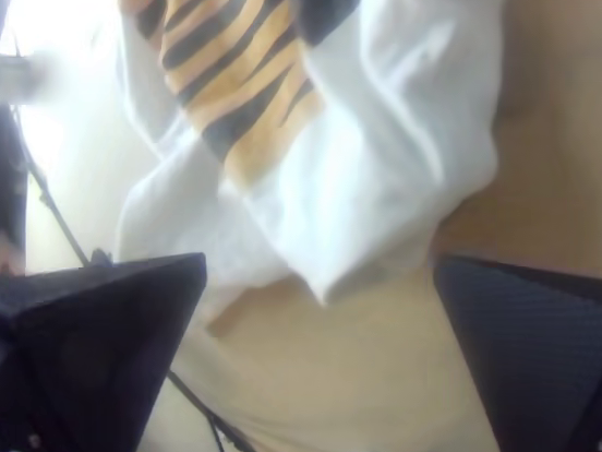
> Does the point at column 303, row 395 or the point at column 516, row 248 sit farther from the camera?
The point at column 303, row 395.
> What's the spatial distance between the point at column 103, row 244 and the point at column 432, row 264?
32.2 cm.
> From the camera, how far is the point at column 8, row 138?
48.5 cm.
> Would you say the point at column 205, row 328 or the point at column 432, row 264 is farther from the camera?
The point at column 205, row 328.
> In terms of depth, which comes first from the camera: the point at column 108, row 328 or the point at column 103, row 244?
The point at column 108, row 328.
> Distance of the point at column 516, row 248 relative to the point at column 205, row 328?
23.5 cm.
